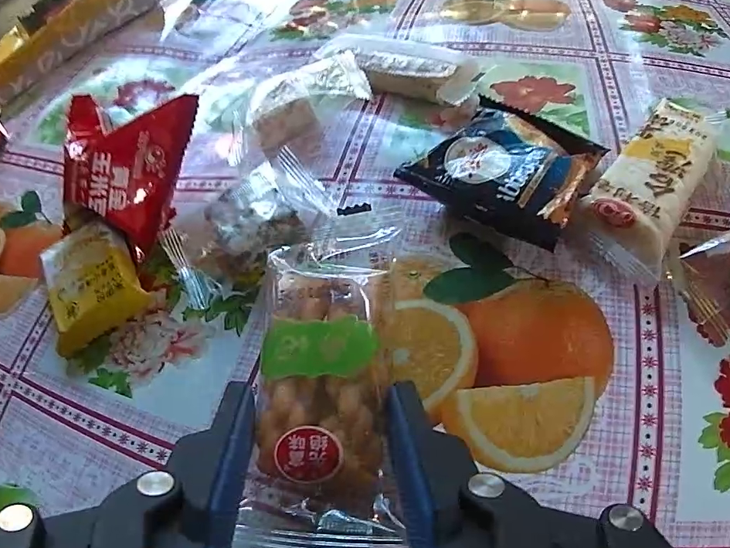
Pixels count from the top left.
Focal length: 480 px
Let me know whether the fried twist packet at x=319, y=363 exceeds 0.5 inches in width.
yes
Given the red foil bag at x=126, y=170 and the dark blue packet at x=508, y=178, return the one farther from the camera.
My answer is the red foil bag.
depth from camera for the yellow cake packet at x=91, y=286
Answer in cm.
18.2 centimetres, roughly.
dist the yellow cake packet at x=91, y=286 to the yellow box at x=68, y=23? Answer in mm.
Roughly 273 millimetres.
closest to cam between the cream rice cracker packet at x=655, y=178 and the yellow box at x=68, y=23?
Closer: the cream rice cracker packet
